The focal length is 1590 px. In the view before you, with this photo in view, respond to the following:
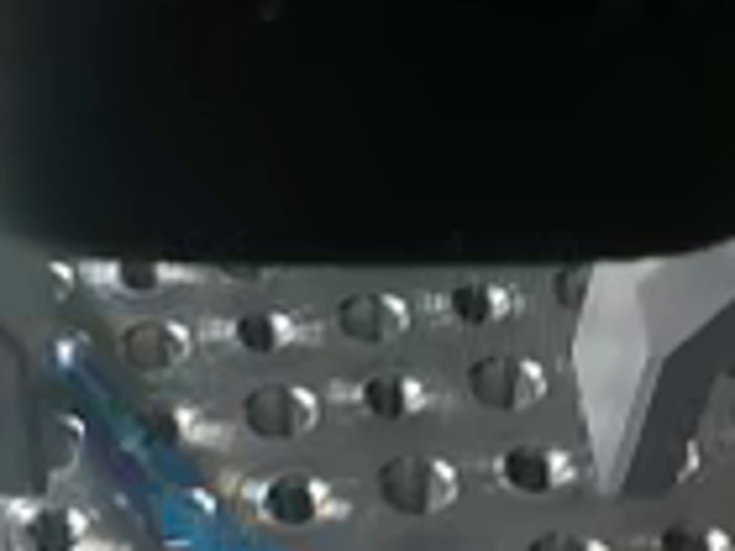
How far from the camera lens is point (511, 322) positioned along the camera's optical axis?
0.207 metres

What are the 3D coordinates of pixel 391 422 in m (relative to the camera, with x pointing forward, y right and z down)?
(0.194, 0.003, 0.018)

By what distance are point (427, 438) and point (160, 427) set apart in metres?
0.033

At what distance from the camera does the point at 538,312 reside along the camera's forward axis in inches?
8.19

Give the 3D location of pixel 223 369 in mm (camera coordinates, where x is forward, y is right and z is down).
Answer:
(201, -18, 12)

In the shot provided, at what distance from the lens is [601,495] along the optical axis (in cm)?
18.6

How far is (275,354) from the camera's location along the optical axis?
203 millimetres

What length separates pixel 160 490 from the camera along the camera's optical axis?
18.6 centimetres

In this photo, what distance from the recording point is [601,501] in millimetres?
186

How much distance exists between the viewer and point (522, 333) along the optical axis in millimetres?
206

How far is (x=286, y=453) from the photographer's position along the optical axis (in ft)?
0.625

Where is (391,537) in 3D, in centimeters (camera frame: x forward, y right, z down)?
(18.2, 0.3, 3.0)

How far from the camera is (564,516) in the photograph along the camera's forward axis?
0.184 meters
